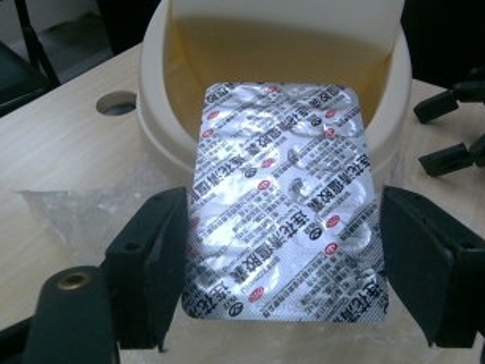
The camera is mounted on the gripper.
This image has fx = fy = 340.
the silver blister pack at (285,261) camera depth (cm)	9
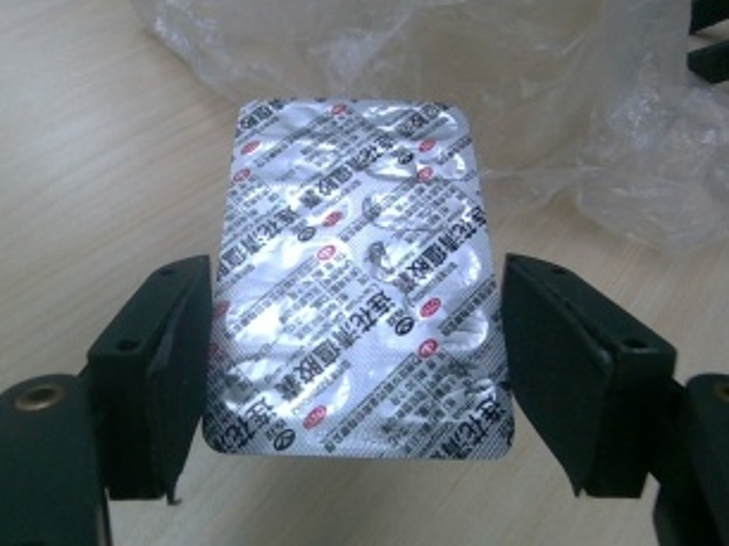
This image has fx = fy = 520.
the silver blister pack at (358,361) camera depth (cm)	9
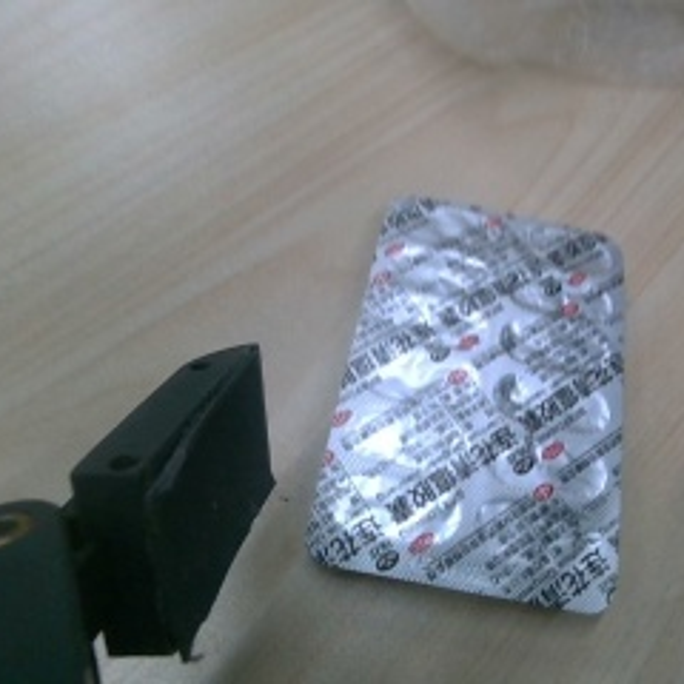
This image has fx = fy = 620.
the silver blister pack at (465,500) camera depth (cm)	12
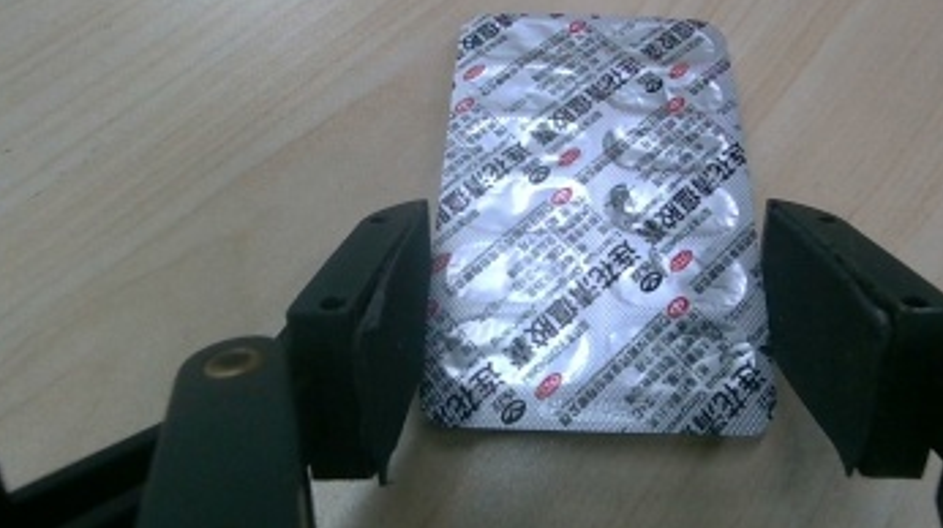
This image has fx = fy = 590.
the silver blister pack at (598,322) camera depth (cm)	9
